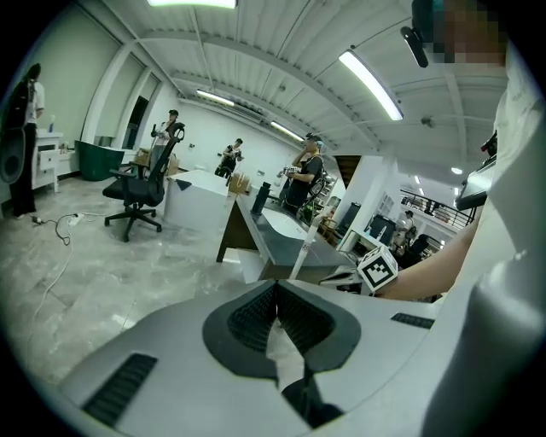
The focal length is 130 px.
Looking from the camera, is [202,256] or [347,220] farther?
[347,220]

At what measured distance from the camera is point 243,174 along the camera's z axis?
4.089 metres

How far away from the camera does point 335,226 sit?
315.1 centimetres

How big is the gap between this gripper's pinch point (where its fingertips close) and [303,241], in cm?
48.8

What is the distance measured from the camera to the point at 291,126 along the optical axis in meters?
3.514

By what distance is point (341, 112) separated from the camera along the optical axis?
1815 millimetres

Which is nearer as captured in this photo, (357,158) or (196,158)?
(357,158)

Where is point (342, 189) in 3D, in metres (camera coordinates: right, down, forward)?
(2.875, -1.164, 4.984)

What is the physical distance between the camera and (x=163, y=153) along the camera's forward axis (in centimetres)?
81.6

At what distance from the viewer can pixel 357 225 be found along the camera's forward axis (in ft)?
8.025

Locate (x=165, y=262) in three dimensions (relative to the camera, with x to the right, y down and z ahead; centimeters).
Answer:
(-92.9, 38.4, 88.0)

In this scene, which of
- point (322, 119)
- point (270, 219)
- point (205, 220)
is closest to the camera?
point (270, 219)

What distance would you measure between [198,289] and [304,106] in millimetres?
3755

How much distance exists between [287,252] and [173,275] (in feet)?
3.263

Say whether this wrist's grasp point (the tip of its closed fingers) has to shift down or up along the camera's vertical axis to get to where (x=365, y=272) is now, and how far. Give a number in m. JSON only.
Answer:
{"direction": "down", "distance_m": 0.064}

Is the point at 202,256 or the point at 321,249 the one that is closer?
the point at 321,249

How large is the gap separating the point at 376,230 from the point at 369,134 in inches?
81.29

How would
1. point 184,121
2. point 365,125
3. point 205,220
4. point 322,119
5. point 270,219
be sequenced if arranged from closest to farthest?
point 270,219 → point 205,220 → point 365,125 → point 322,119 → point 184,121

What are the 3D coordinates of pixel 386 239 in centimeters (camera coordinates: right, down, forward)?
(235.2, 45.4, 217.0)

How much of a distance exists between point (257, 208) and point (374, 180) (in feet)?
9.564

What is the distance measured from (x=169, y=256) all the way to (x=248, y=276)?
0.757 meters

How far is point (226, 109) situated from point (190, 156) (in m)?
1.984

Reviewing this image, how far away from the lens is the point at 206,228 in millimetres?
1533

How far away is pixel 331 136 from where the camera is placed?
10.643 feet

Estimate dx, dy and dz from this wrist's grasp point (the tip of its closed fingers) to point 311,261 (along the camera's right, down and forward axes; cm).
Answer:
(12.7, 10.3, 32.6)

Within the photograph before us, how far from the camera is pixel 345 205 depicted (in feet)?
10.437

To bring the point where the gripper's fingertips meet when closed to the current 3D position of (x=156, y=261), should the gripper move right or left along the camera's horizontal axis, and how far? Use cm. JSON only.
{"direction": "left", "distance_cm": 99.5}
